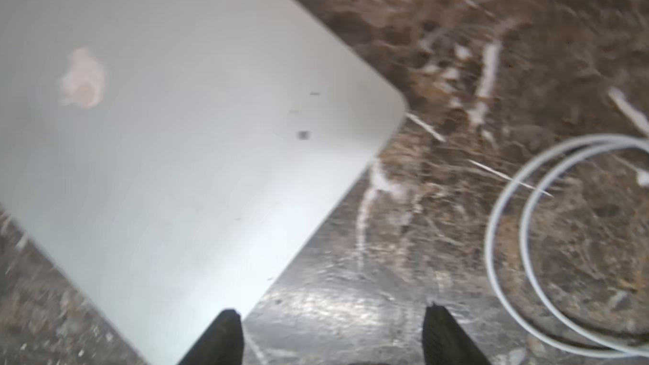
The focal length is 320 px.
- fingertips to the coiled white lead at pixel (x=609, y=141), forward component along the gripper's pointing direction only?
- The coiled white lead at pixel (x=609, y=141) lies ahead of the gripper tips, along the gripper axis, by 7.2 cm.
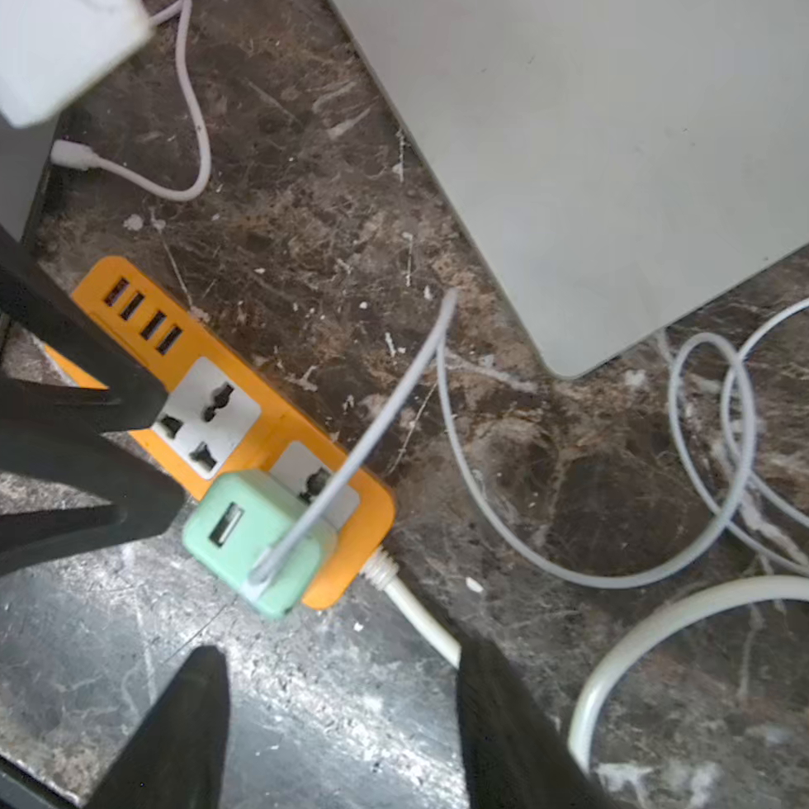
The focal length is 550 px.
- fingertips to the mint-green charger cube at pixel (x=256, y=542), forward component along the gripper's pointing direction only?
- The mint-green charger cube at pixel (x=256, y=542) lies ahead of the gripper tips, along the gripper axis, by 6.1 cm.
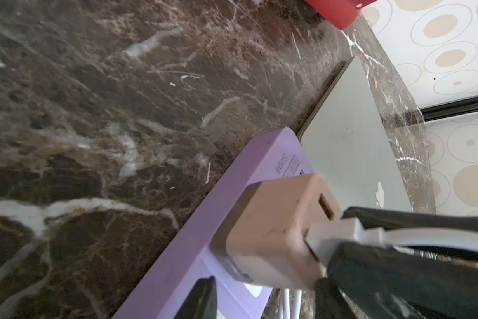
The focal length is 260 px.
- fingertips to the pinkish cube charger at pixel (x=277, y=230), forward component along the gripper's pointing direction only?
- The pinkish cube charger at pixel (x=277, y=230) lies ahead of the gripper tips, along the gripper axis, by 0.9 cm.
